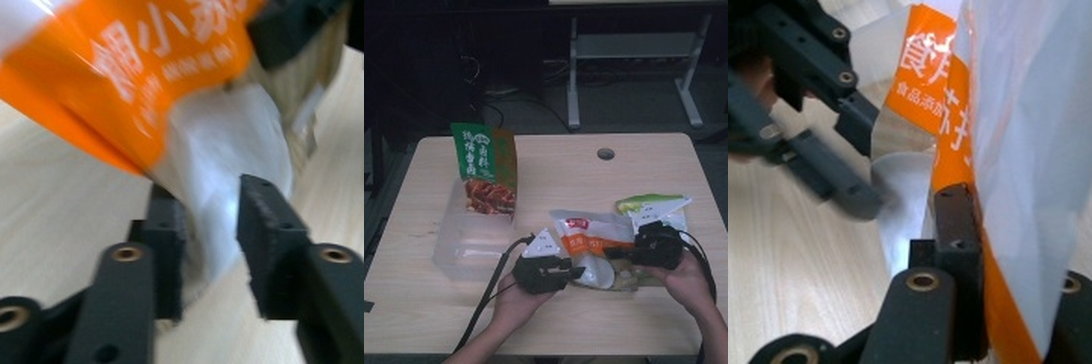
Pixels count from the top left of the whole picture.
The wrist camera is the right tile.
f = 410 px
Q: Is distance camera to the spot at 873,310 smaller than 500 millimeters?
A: yes
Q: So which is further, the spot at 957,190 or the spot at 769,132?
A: spot at 769,132
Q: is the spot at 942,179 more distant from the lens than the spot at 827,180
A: no
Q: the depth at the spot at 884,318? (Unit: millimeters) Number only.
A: 62
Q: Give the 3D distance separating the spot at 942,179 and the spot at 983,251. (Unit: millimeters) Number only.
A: 45
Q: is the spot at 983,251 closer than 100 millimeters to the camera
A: yes
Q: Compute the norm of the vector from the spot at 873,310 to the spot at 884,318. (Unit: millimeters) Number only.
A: 151
